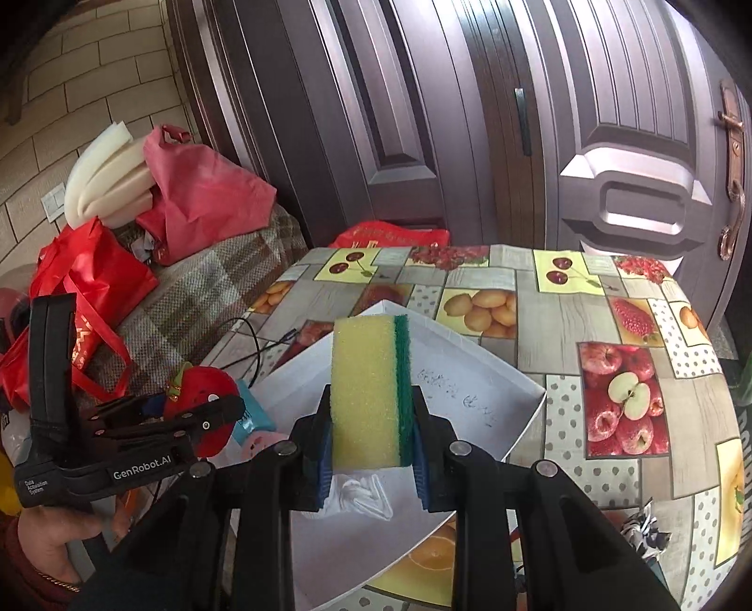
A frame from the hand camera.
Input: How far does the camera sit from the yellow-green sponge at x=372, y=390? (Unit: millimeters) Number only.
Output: 104
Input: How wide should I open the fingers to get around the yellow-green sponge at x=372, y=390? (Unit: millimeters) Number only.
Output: 30
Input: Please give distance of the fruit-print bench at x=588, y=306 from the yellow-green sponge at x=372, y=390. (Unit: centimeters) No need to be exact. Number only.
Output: 40
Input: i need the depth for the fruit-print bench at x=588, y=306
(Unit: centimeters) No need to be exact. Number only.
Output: 34
